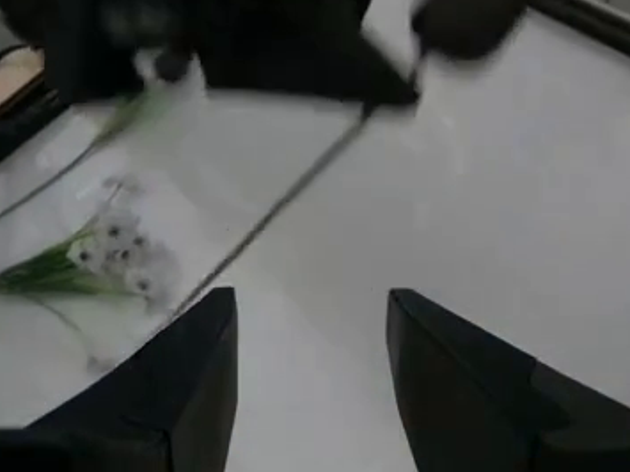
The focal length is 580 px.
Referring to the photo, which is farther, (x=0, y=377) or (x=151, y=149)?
(x=151, y=149)

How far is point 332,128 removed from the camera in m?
0.57

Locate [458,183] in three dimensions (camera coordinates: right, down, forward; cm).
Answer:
(12.2, -4.6, 50.9)

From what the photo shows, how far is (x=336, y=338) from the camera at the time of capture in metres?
0.47

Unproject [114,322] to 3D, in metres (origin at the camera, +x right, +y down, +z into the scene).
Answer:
(-0.190, 0.081, 0.533)

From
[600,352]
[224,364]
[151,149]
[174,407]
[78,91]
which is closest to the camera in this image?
[174,407]

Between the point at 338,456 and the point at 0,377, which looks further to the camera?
the point at 0,377

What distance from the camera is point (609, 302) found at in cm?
43.7

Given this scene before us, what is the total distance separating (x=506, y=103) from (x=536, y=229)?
0.13 m

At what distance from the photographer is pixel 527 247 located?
0.47m

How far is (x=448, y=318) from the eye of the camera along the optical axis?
0.09 meters

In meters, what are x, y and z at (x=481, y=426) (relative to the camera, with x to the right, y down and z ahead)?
(0.020, 0.023, 0.074)

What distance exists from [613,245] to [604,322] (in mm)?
61

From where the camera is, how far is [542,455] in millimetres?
62

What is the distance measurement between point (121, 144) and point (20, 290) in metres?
0.19

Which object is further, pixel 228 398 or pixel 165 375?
pixel 228 398

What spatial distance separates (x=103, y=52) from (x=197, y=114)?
442mm

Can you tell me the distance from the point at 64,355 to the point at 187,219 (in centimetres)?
17.4

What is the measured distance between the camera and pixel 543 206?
48.0 cm

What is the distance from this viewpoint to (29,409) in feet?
1.69

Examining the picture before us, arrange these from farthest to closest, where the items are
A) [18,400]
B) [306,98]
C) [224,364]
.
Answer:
[18,400] > [306,98] > [224,364]

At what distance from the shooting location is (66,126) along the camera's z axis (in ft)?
2.19

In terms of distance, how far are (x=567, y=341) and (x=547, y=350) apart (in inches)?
0.59
